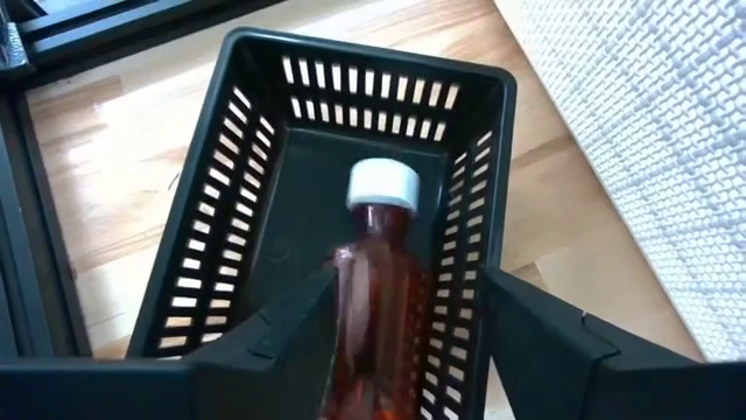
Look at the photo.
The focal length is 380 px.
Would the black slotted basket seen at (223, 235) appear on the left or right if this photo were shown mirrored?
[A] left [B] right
B
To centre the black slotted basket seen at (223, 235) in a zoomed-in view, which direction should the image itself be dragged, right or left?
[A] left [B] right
B
